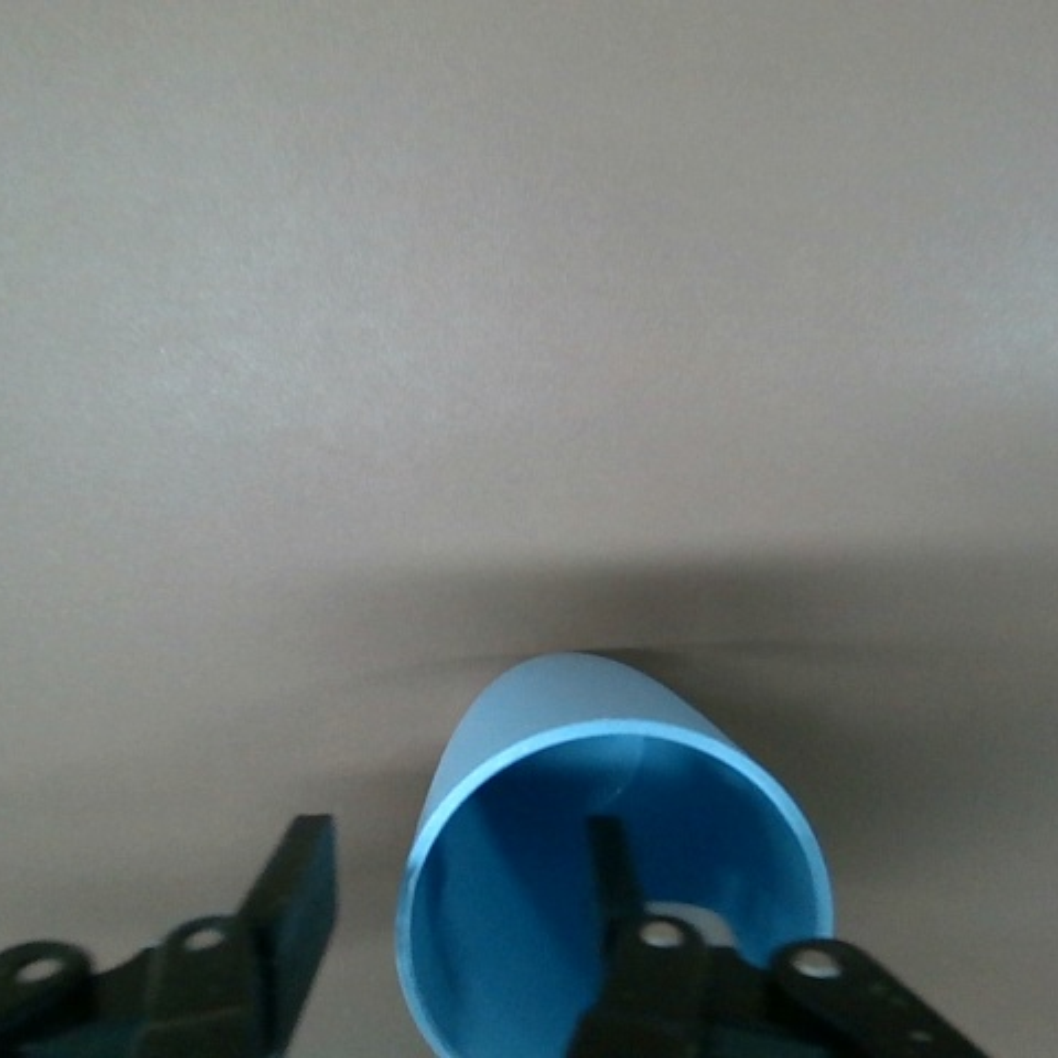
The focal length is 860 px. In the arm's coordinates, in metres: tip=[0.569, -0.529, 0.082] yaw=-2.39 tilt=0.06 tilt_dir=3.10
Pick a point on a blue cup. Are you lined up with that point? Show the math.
Blue cup: pixel (710, 816)
Going straight down, the gripper lands at: (461, 714)
Error right in the picture ≈ 0.058 m
Error up in the picture ≈ -0.008 m
Picture right, in the arm's axes = (cos(yaw), sin(yaw)) = (cos(-2.39), sin(-2.39)) = (-0.731, -0.683)
Picture up, in the arm's axes = (-sin(yaw), cos(yaw)) = (0.683, -0.731)
Move = error right · picture right + error up · picture up = 0.058 · (-0.731, -0.683) + (-0.008) · (0.683, -0.731) = (-0.048, -0.034) m
Goal = tip + move = (0.569, -0.529) + (-0.048, -0.034) = (0.521, -0.563) m
Distance to move = √((-0.048)² + (-0.034)²) = 0.059 m
Lined up (within 0.02 m)? 0.059 ≥ 0.02, so no
